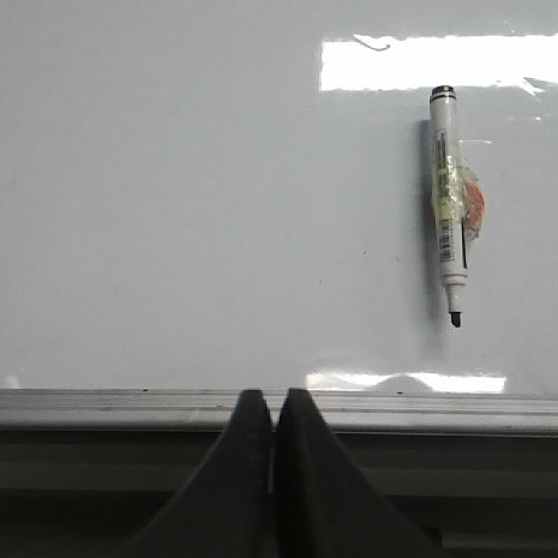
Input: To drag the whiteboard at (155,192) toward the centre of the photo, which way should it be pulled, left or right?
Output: right
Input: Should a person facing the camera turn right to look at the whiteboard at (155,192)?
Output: yes
